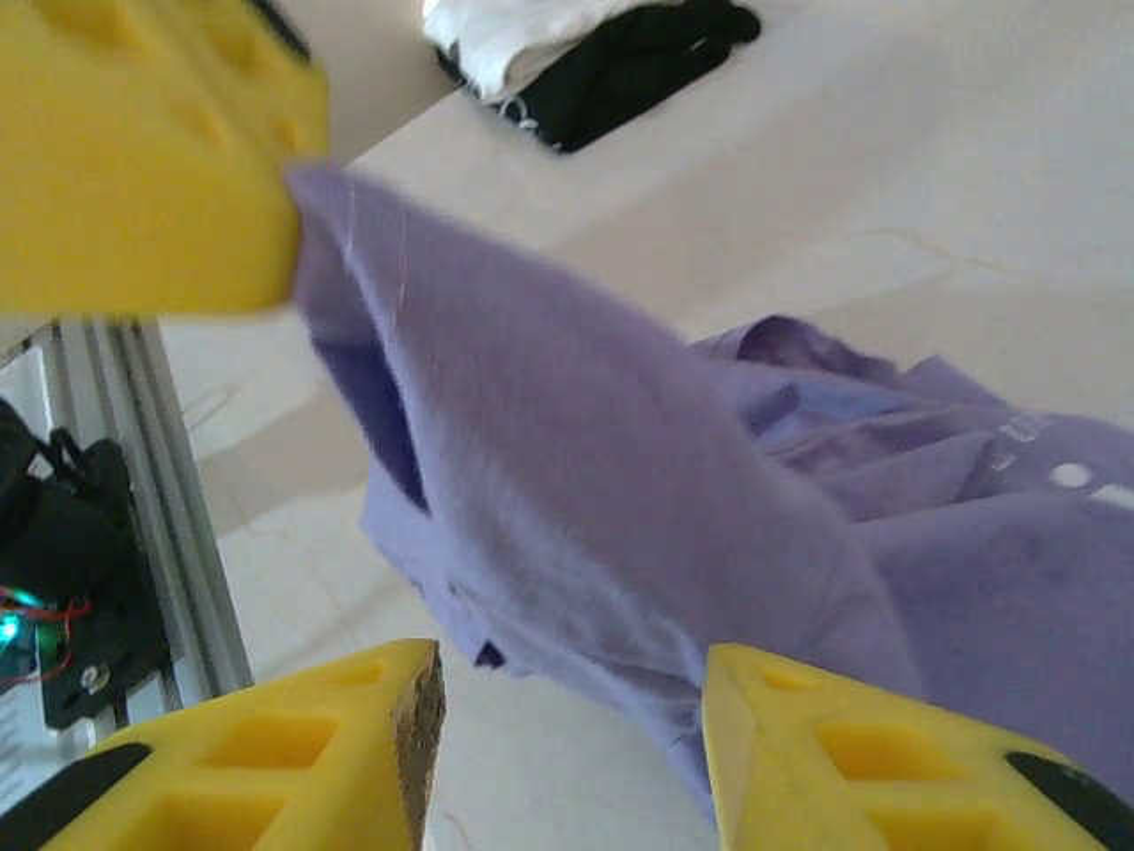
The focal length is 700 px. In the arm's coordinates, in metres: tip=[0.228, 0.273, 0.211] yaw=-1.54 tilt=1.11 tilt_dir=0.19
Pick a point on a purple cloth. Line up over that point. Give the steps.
Purple cloth: at (608, 500)
Where the gripper would land: (735, 826)
Gap right in the image ≈ 0.007 m (measured parallel to the ground, though from here the point appears left of the landing spot)
Gap up in the image ≈ 0.024 m
Image right, in the arm's axes = (cos(yaw), sin(yaw)) = (cos(-1.54), sin(-1.54)) = (0.031, -1.000)
Image up, in the arm's axes = (-sin(yaw), cos(yaw)) = (1.000, 0.031)
Move = gap right × image right + gap up × image up = 0.007 × (0.031, -1.000) + 0.024 × (1.000, 0.031) = (0.024, -0.006) m
Goal = tip + move = (0.228, 0.273) + (0.024, -0.006) = (0.252, 0.267) m
Distance to move = √(0.024² + (-0.006)²) = 0.025 m
Already lined up (within 0.02 m)? 0.025 ≥ 0.02, so no
